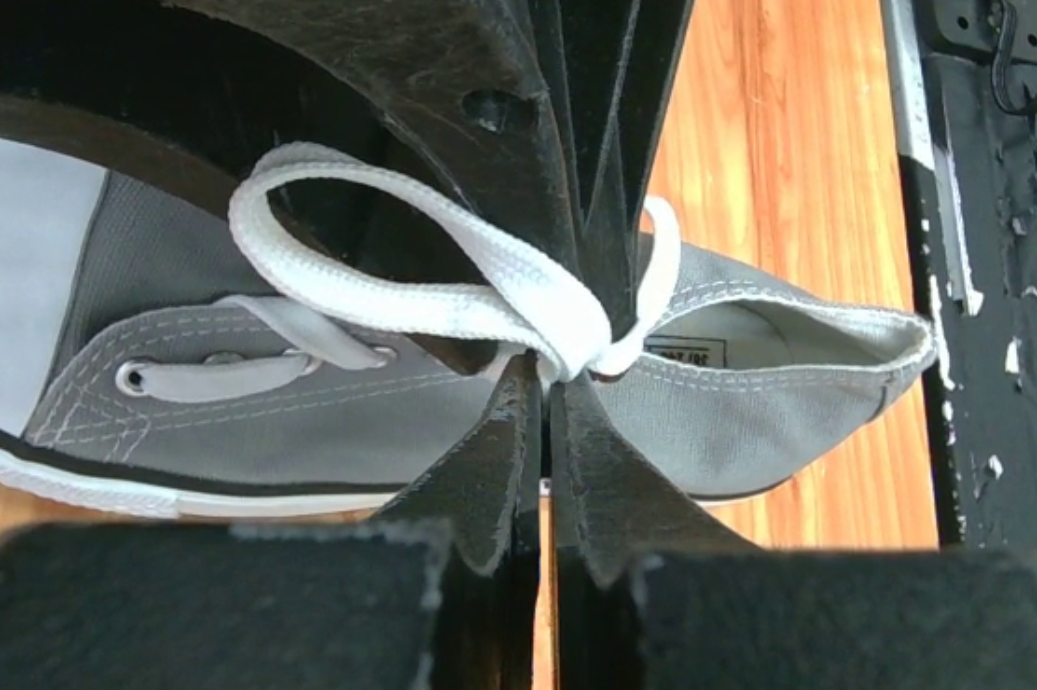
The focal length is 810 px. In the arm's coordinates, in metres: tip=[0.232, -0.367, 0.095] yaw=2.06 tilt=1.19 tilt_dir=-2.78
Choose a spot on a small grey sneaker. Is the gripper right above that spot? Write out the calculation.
Small grey sneaker: pixel (38, 310)
Going straight down, the gripper lands at: (454, 420)
Error right in the picture ≈ -0.093 m
Error up in the picture ≈ 0.012 m
Picture right, in the arm's axes = (cos(yaw), sin(yaw)) = (cos(2.06), sin(2.06)) = (-0.470, 0.883)
Picture up, in the arm's axes = (-sin(yaw), cos(yaw)) = (-0.883, -0.470)
Move = error right * picture right + error up * picture up = -0.093 * (-0.470, 0.883) + 0.012 * (-0.883, -0.470) = (0.033, -0.088) m
Target = tip + move = (0.232, -0.367) + (0.033, -0.088) = (0.265, -0.455) m
Distance to move = sqrt(0.033^2 + (-0.088)^2) = 0.094 m
Lined up (within 0.02 m)? 0.094 >= 0.02, so no
